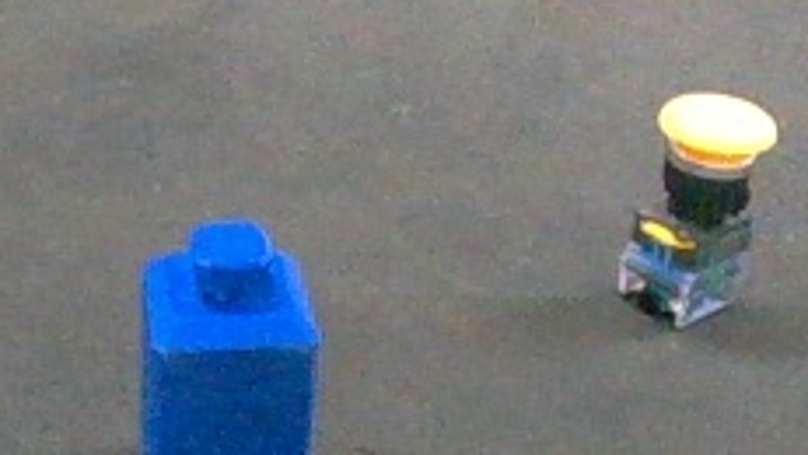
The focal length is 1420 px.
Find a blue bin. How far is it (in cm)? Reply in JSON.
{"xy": [236, 337], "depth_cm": 39.0}
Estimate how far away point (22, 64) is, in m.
0.73
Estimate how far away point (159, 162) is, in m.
0.64
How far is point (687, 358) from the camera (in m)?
0.51
